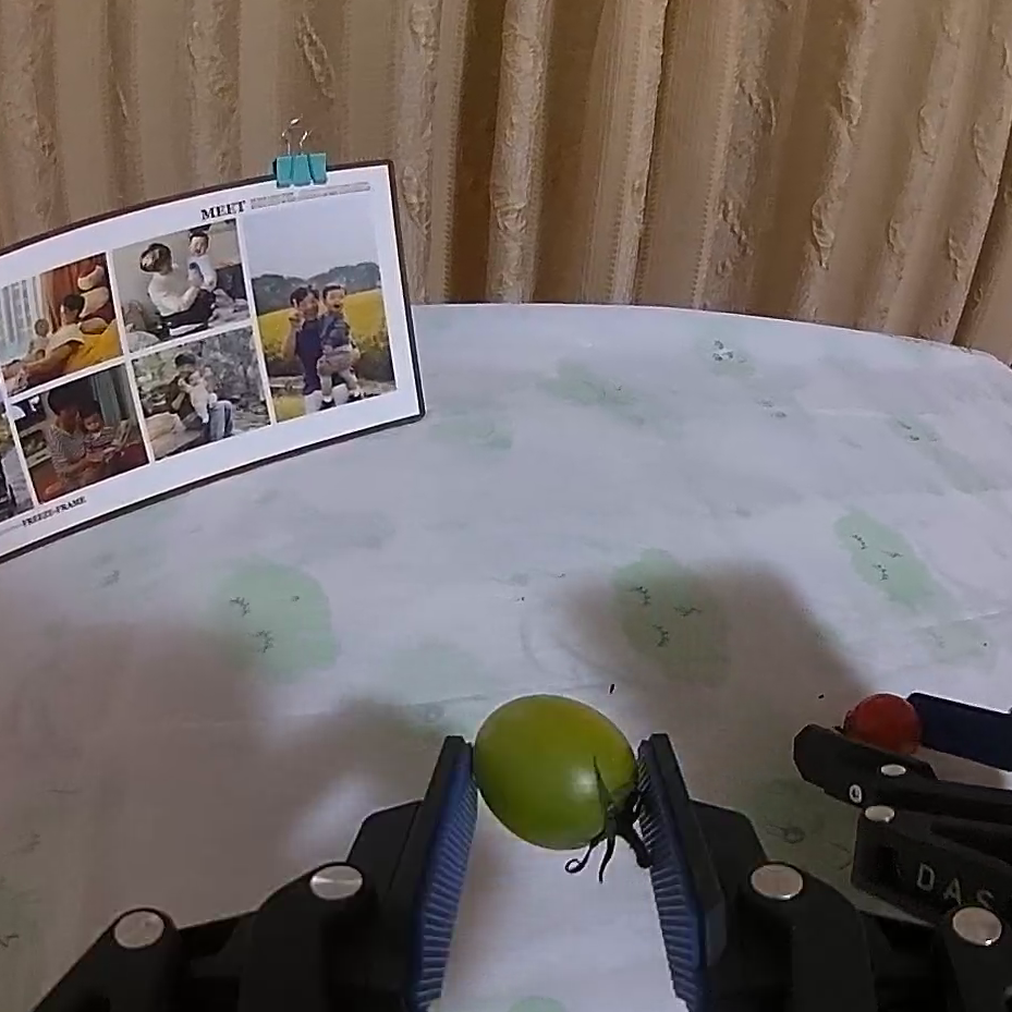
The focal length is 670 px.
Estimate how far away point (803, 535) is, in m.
0.307
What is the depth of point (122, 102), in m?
0.483
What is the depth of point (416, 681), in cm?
22.7
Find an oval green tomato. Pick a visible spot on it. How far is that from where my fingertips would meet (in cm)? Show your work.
Where the fingertips would meet: at (553, 759), depth: about 13.1 cm
Oval green tomato: at (556, 783), depth: about 10.7 cm
Ahead = object depth - fingertip depth = 10.7 - 13.1 = -2.4 cm
Right of the fingertips: about 0.1 cm
Down from the fingertips: about -0.2 cm
Total distance = sqrt(ahead^2 + right^2 + down^2) = sqrt((-2.4)^2 + 0.1^2 + (-0.2)^2) = 2.4 cm
